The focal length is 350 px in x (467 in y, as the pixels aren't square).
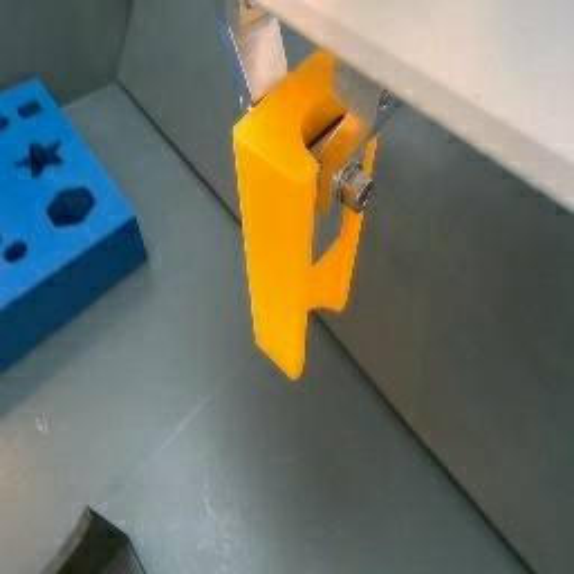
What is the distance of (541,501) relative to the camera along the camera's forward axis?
9.79 inches

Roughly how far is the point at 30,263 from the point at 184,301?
132 mm

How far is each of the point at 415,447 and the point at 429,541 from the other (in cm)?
5.4

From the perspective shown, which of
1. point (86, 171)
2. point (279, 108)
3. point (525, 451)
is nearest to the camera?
point (279, 108)

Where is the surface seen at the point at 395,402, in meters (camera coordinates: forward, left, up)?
(0.302, -0.100, -0.075)

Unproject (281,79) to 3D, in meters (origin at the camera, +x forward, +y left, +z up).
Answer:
(0.130, 0.000, 0.058)

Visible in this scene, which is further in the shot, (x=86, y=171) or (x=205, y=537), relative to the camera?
(x=86, y=171)

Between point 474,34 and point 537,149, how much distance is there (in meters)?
0.02

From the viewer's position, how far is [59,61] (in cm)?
45.4

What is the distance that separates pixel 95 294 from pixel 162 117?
8.27 inches

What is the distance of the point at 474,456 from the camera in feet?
0.89

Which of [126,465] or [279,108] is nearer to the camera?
[279,108]

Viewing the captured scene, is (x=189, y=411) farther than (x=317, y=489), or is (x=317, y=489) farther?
(x=189, y=411)

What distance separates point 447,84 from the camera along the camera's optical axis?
0.07 m

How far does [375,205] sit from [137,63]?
37.4 centimetres

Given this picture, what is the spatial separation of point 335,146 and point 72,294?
292 mm

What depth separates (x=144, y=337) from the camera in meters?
0.33

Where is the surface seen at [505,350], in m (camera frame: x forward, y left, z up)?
(0.259, -0.168, -0.036)

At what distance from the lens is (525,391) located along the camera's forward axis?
0.829 ft

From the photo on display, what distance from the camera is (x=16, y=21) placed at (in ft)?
1.35

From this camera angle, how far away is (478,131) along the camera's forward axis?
0.07 meters

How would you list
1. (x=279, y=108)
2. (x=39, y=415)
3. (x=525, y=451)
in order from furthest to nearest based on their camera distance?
1. (x=39, y=415)
2. (x=525, y=451)
3. (x=279, y=108)

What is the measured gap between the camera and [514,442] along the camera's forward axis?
25.6cm
